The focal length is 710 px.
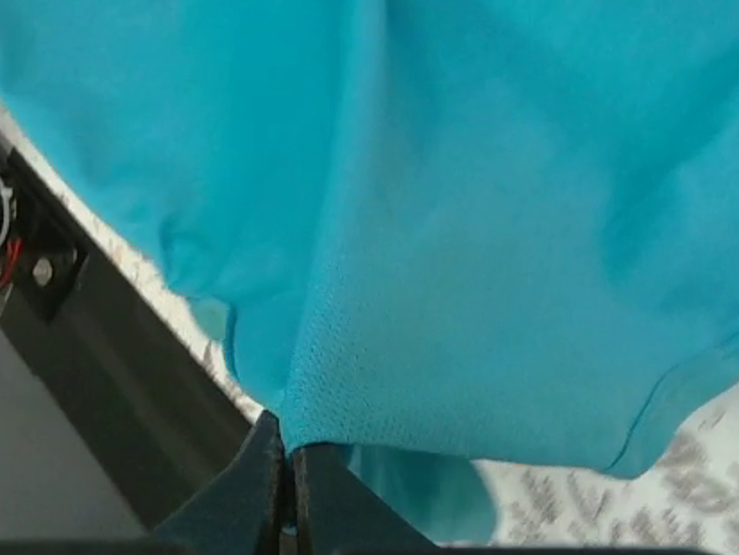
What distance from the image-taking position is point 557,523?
0.32 meters

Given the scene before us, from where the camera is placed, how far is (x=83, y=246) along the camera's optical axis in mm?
487

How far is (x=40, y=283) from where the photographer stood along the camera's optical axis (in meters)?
0.51

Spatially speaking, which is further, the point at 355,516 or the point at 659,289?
the point at 659,289

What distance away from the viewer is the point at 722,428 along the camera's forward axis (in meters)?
0.29

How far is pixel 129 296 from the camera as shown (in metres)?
0.46

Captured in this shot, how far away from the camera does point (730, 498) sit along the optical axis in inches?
11.22

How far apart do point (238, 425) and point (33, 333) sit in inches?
8.45

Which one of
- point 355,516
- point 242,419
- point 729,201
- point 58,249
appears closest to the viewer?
point 355,516

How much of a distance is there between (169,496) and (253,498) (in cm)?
38.3

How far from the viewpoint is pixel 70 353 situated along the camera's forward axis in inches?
19.34

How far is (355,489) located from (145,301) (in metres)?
0.39

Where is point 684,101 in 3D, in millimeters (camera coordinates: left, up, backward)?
(-113, 63, -270)

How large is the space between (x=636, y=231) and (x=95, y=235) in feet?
1.17

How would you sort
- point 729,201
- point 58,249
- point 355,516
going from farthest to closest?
point 58,249 > point 729,201 > point 355,516

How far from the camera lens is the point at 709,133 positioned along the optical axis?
0.27m

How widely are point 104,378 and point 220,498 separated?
1.372 feet

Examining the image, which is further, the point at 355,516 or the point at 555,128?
the point at 555,128

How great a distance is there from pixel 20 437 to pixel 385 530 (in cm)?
53.0

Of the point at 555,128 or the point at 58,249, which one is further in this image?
the point at 58,249

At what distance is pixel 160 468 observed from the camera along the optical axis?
1.454ft

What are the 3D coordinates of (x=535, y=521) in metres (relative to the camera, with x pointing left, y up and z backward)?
(-0.076, -0.112, -0.322)

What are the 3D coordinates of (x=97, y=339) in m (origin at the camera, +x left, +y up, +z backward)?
(0.191, -0.043, -0.477)
